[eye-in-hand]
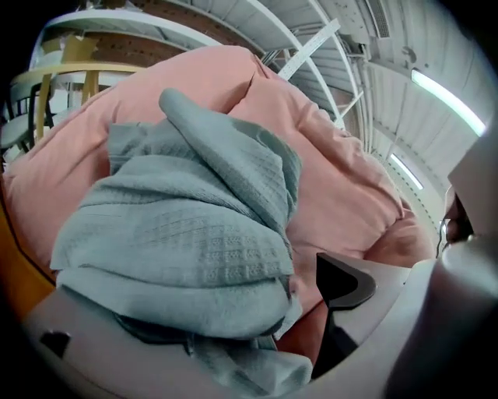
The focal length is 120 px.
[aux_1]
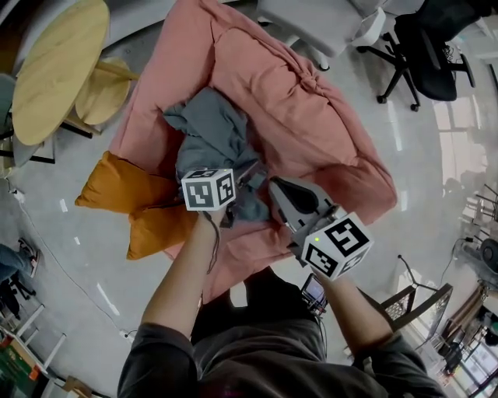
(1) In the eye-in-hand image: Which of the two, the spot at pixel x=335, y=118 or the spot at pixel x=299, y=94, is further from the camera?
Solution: the spot at pixel x=335, y=118
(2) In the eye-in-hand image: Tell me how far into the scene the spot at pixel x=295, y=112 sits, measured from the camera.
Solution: 139 mm
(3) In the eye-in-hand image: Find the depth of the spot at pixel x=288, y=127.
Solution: 140 mm
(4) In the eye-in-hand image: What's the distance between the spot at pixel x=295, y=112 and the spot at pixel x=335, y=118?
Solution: 1728 mm
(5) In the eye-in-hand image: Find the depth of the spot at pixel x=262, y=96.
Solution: 144 mm
